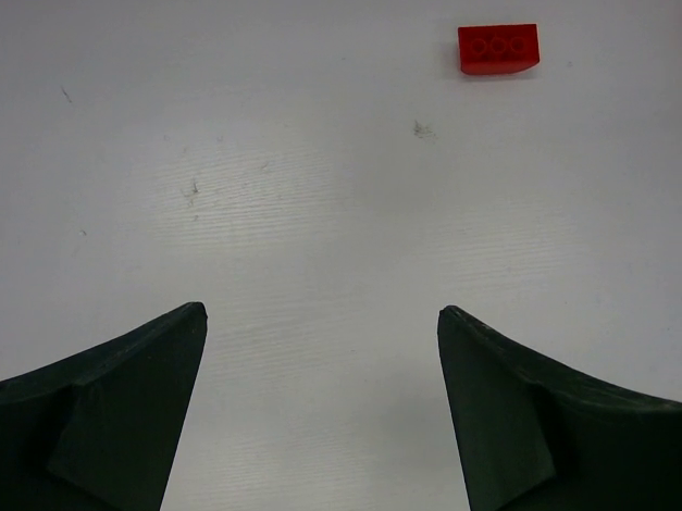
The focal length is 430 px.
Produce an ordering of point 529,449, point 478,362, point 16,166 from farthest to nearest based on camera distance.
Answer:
point 16,166, point 478,362, point 529,449

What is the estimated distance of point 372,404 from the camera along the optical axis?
33.8cm

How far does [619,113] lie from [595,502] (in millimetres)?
390

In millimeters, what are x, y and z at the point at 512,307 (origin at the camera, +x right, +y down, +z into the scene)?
(140, 42, 347)

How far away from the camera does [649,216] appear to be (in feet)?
1.17

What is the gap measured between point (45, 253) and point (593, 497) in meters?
0.39

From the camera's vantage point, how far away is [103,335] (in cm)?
33.2

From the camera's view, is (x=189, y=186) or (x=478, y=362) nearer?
(x=478, y=362)

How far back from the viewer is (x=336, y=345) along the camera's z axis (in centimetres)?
33.9

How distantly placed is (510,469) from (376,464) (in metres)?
0.28

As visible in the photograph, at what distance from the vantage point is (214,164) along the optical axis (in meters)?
0.34

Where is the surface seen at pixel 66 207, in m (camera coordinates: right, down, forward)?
(-0.221, -0.039, 0.337)

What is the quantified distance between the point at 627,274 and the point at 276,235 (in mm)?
291

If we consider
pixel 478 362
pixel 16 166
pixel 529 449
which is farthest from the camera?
pixel 16 166

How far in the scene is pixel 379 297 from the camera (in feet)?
1.13

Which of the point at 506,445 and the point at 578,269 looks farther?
the point at 578,269

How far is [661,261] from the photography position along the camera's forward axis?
1.164 feet

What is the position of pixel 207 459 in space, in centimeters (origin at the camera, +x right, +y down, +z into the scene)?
(-10.6, 16.2, 32.9)

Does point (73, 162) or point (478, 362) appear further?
point (73, 162)

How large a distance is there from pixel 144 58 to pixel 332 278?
0.784ft

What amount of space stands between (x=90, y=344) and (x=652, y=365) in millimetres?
457

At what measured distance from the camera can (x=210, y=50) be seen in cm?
35.1

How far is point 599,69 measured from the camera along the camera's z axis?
36.3 centimetres
